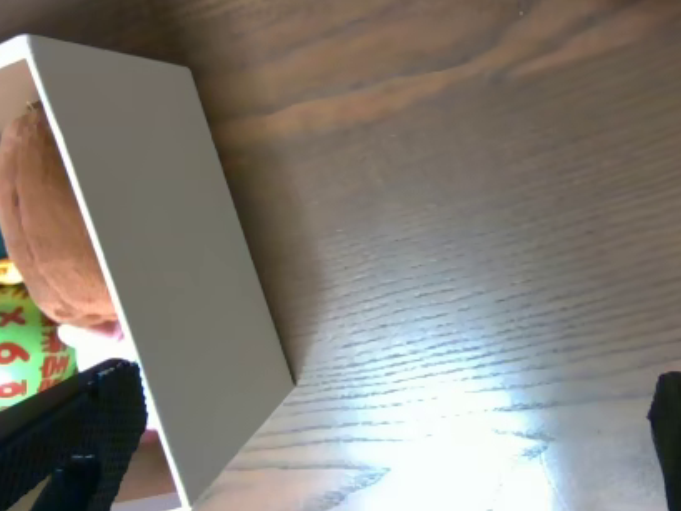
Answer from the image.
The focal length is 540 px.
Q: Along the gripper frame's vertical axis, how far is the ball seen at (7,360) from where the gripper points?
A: down: 10.9 cm
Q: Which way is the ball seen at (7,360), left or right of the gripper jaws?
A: left
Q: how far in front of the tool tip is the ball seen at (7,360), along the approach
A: about 14.1 cm
